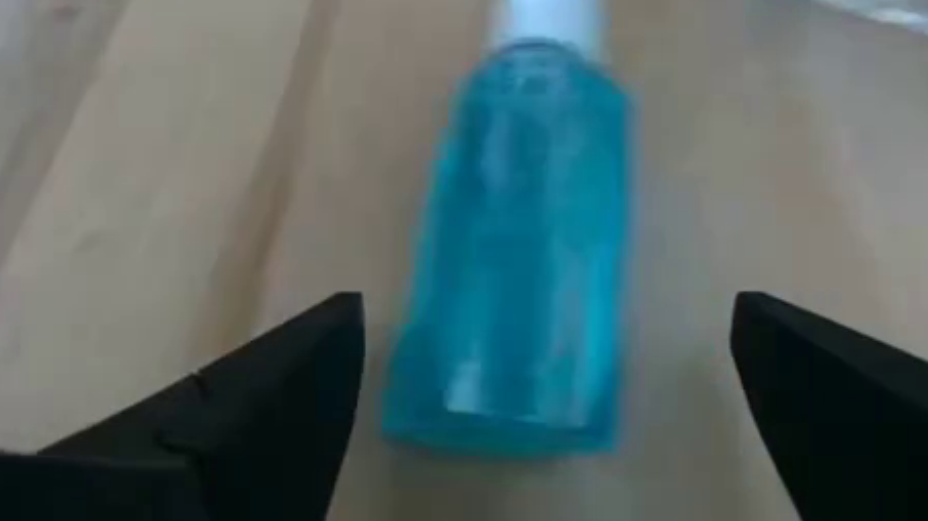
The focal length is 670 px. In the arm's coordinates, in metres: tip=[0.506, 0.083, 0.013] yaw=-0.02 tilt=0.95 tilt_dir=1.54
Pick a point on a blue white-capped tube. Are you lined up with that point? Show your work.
Blue white-capped tube: pixel (512, 261)
Going straight down, the gripper lands at: (548, 318)
Error right in the image: about -0.007 m
Error up in the image: about 0.002 m
Image right, in the arm's axes = (cos(yaw), sin(yaw)) = (cos(-0.02), sin(-0.02)) = (1.000, -0.020)
Image up, in the arm's axes = (-sin(yaw), cos(yaw)) = (0.020, 1.000)
Move = error right * image right + error up * image up = -0.007 * (1.000, -0.020) + 0.002 * (0.020, 1.000) = (-0.007, 0.002) m
Target = tip + move = (0.506, 0.083) + (-0.007, 0.002) = (0.499, 0.085) m
Length of the move = sqrt((-0.007)^2 + 0.002^2) = 0.007 m
Lined up (within 0.02 m)? 0.007 < 0.02, so yes
